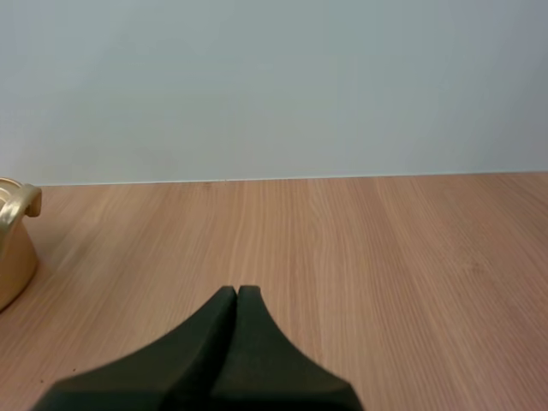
Input: Camera-to-pixel (x=451, y=298) range?
Output: Its depth is about 26.8 cm.
Input: What distance is there between pixel (x=255, y=121) and pixel (x=331, y=163)?
Output: That's roughly 11.0 cm.
Input: Camera-to-pixel (x=255, y=121) range?
Output: It's 39.3 cm away.
Input: Please report the distance between the lens and pixel (x=462, y=85).
Output: 36.3 cm.
Input: How far does the camera sit from pixel (x=331, y=163)?
Output: Roughly 42.3 cm.
Input: How far apart, point to point, are pixel (x=61, y=310) and pixel (x=462, y=85)?
Output: They're about 45.5 cm apart.
